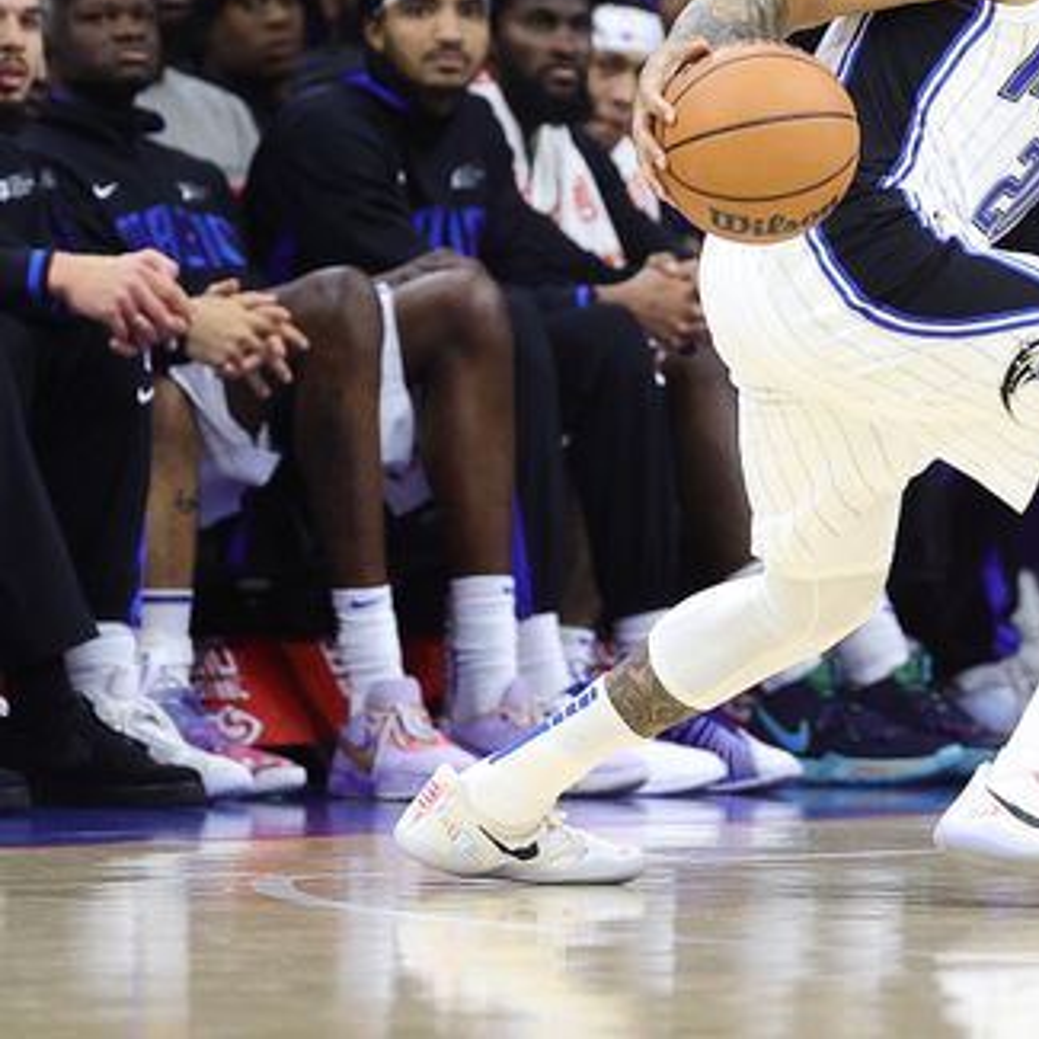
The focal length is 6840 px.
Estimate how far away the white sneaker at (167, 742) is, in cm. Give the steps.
Edges: (94, 669), (242, 797)
True size across the view ≈ 39.8 cm
Size in pixels = sqrt((242 - 94)^2 + (797 - 669)^2) = 196 px
Depth = focal length * true size / size in pixels = 6840 * 39.8 / 196 = 1388.9 cm
